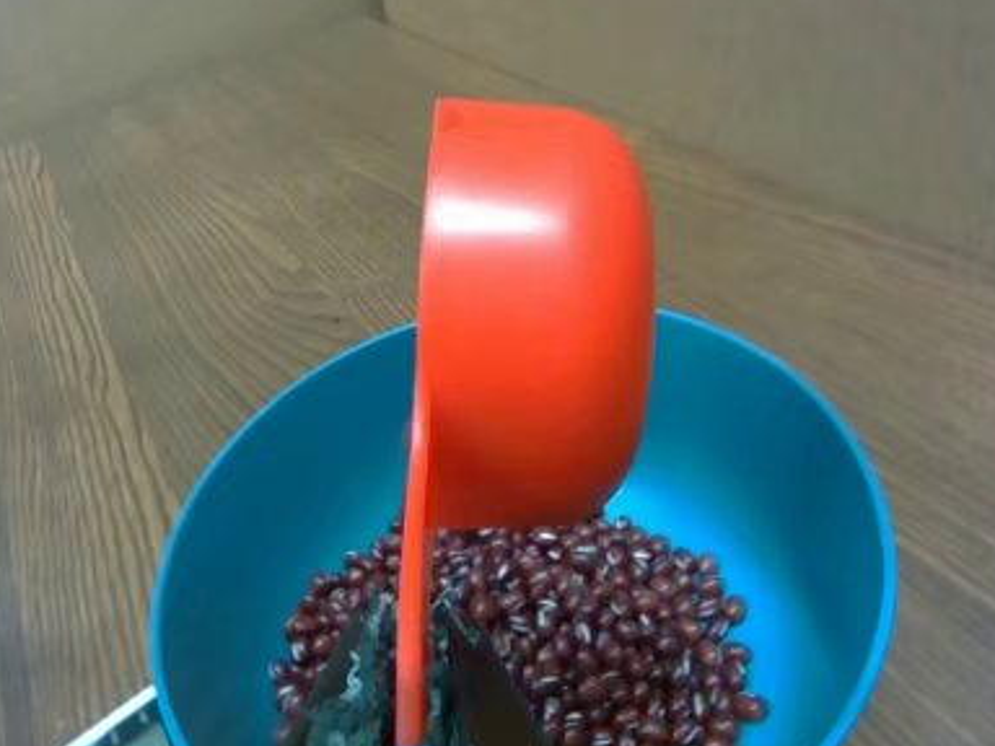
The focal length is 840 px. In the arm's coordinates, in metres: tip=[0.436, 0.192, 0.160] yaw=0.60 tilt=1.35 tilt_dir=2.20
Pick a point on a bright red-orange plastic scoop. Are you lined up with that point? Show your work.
Bright red-orange plastic scoop: at (537, 255)
Spot straight below the gripper: (434, 653)
Gap right in the image ≈ 0.016 m
Gap up in the image ≈ 0.025 m
Image right, in the arm's axes = (cos(yaw), sin(yaw)) = (cos(0.60), sin(0.60)) = (0.825, 0.565)
Image up, in the arm's axes = (-sin(yaw), cos(yaw)) = (-0.565, 0.825)
Move = gap right · image right + gap up · image up = 0.016 · (0.825, 0.565) + 0.025 · (-0.565, 0.825) = (-0.001, 0.030) m
New position = tip + move = (0.436, 0.192) + (-0.001, 0.030) = (0.435, 0.222) m
Length of the move = √((-0.001)² + 0.030²) = 0.030 m
Lined up (within 0.02 m)? 0.030 ≥ 0.02, so no
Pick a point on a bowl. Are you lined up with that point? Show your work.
Bowl: at (750, 483)
Spot straight below the gripper: (434, 653)
Gap right in the image ≈ 0.073 m
Gap up in the image ≈ 0.108 m
Image right, in the arm's axes = (cos(yaw), sin(yaw)) = (cos(0.60), sin(0.60)) = (0.825, 0.565)
Image up, in the arm's axes = (-sin(yaw), cos(yaw)) = (-0.565, 0.825)
Move = gap right · image right + gap up · image up = 0.073 · (0.825, 0.565) + 0.108 · (-0.565, 0.825) = (-0.001, 0.130) m
New position = tip + move = (0.436, 0.192) + (-0.001, 0.130) = (0.435, 0.322) m
Length of the move = √((-0.001)² + 0.130²) = 0.130 m
Lined up (within 0.02 m)? 0.130 ≥ 0.02, so no
